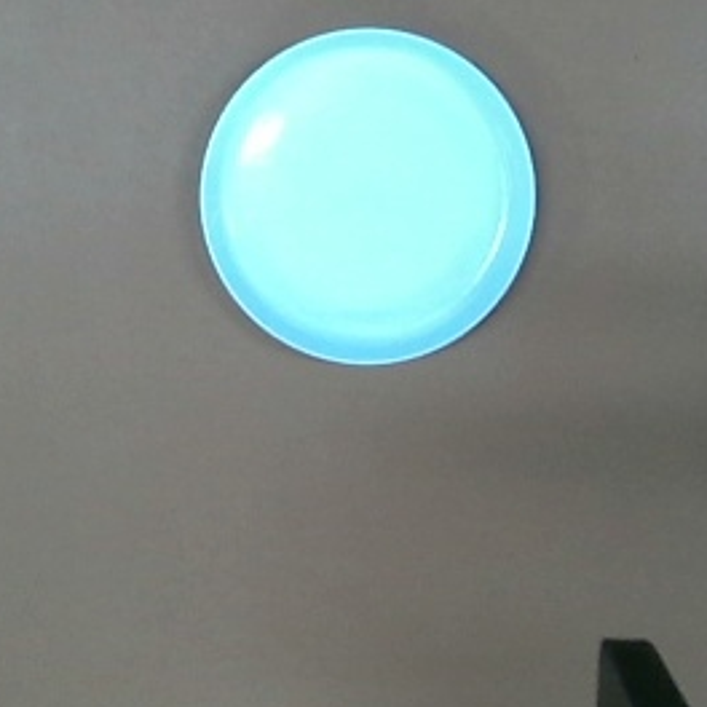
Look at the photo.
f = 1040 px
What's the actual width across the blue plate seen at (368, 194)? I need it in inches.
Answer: 7.3 in.
